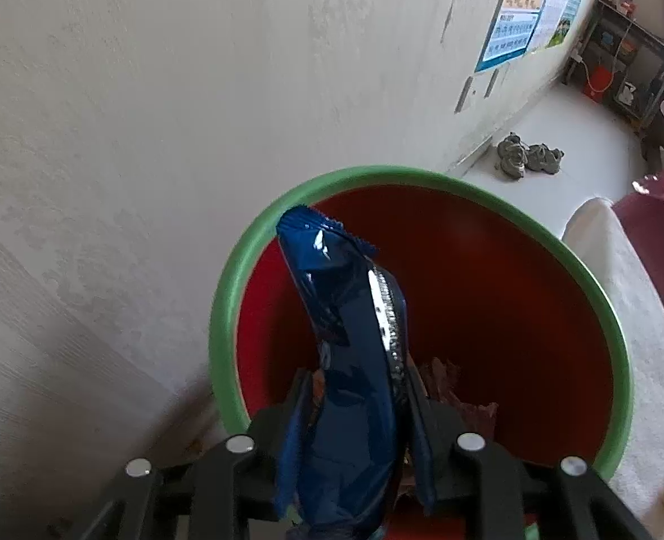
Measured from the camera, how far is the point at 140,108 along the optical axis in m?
0.177

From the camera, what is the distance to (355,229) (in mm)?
249

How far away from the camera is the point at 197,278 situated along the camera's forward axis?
0.327 meters

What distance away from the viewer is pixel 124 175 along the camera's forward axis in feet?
0.649

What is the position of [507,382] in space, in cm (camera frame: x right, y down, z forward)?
(15.3, 9.8, 26.5)

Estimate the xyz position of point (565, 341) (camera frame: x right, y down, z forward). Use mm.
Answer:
(168, 50, 204)

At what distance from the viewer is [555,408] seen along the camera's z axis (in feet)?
0.644

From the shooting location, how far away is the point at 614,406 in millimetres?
134

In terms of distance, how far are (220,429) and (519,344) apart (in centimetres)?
52.1

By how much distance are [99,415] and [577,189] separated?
1444mm

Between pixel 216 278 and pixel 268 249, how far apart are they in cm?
18.4

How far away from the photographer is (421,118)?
1.676 ft

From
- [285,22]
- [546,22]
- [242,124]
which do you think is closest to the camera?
[285,22]

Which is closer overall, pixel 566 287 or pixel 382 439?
pixel 382 439

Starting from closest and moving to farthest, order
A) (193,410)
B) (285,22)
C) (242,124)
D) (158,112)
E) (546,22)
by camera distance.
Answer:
(158,112) < (285,22) < (242,124) < (193,410) < (546,22)

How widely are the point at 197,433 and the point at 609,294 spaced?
0.631 metres

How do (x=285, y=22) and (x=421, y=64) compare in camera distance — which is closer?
(x=285, y=22)

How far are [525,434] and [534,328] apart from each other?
8.6 centimetres

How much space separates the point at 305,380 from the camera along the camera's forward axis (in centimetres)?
10.7

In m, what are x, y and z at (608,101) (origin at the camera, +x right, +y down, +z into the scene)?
(1.907, -1.252, 1.648)

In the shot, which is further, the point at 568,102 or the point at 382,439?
the point at 568,102

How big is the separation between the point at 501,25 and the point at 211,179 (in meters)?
0.623

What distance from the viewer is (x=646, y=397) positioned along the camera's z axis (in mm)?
171
